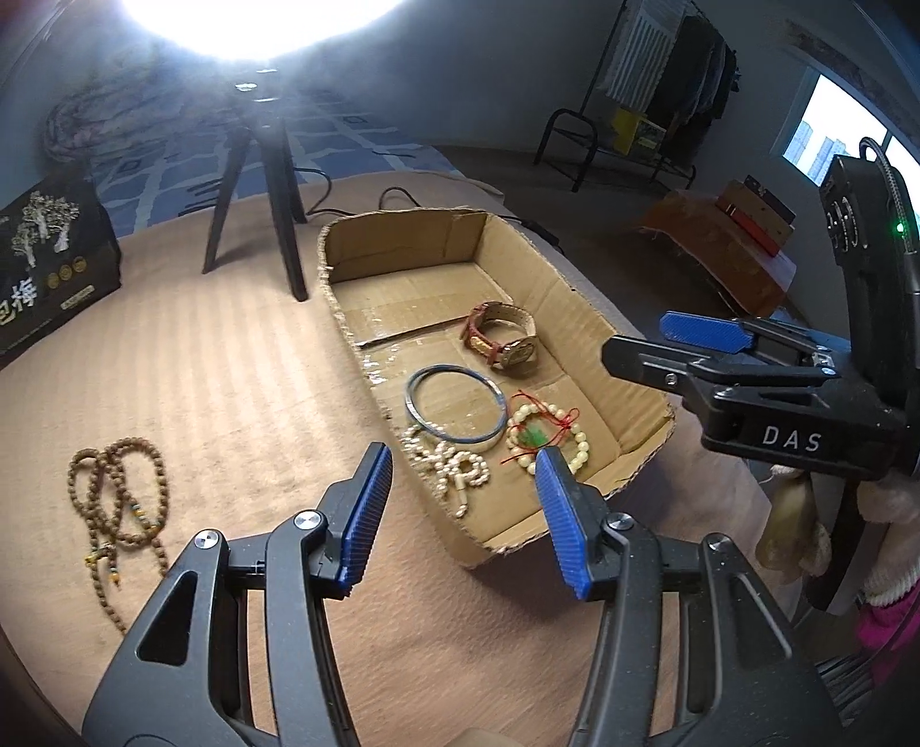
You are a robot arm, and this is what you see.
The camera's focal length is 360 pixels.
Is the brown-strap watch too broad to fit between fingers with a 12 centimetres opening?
No.

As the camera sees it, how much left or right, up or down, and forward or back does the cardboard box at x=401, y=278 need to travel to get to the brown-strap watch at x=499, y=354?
8.3 centimetres to the right, 7.0 centimetres down and 5.4 centimetres back.

